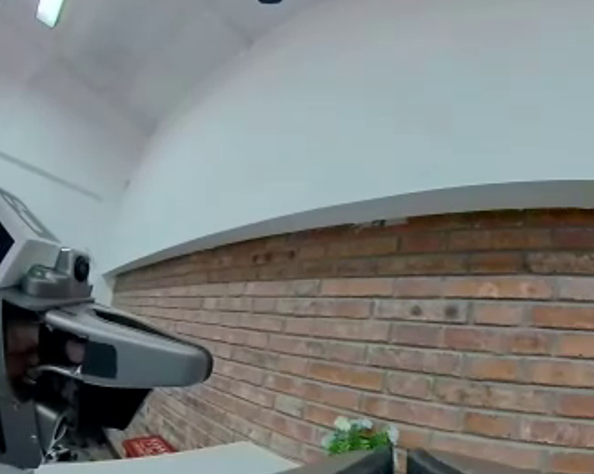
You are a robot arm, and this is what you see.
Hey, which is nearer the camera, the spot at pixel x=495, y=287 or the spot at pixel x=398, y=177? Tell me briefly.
The spot at pixel x=495, y=287 sits closer.

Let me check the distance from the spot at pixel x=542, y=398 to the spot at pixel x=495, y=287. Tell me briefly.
About 26.6 centimeters.

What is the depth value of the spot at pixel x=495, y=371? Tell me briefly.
That's 41.1 centimeters.

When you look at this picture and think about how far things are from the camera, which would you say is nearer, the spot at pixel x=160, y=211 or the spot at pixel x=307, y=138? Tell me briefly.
Looks like the spot at pixel x=307, y=138.

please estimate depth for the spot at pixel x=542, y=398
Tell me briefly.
Close to 32.1 centimeters.

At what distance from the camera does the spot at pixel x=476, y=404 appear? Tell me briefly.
The spot at pixel x=476, y=404 sits about 40.5 centimeters away.

